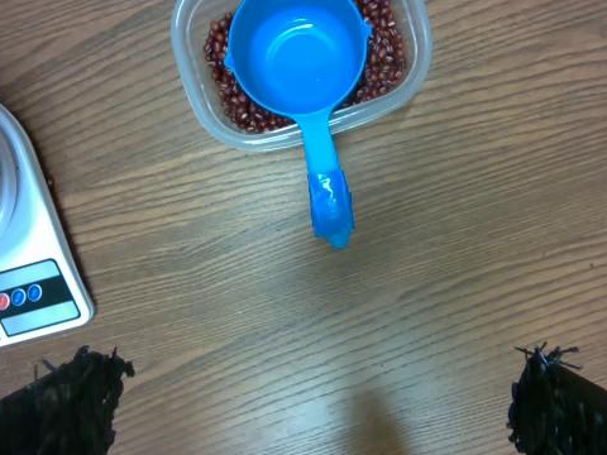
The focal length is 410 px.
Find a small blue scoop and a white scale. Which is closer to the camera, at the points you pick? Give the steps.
Small blue scoop: at (299, 38), depth ≈ 29.2 cm
White scale: at (10, 297), depth ≈ 33.6 cm
Compare the depths: 29.2 < 33.6
Closer: small blue scoop
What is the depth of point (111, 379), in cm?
9.2
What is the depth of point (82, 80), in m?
0.330
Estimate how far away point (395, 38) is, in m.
0.279
